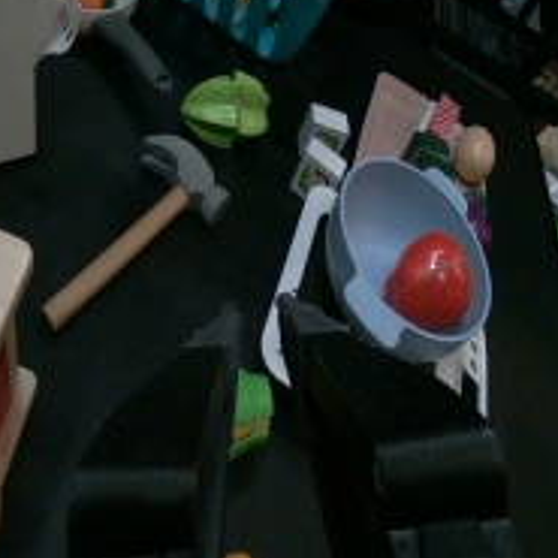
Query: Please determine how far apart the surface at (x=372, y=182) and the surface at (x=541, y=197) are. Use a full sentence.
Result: The distance from the surface at (x=372, y=182) to the surface at (x=541, y=197) is 27.5 centimetres.
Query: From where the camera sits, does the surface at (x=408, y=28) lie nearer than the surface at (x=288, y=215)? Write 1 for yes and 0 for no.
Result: 0
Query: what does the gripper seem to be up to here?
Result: it looks like it's set up to pick up or move toy food and kitchen items on a dark table.
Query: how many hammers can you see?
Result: just one
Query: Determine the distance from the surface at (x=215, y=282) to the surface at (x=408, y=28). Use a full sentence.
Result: A string stretched from the surface at (x=215, y=282) to the surface at (x=408, y=28) would measure 36.8 centimetres.
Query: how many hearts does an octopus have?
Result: three hearts
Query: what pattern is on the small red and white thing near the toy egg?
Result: stripes
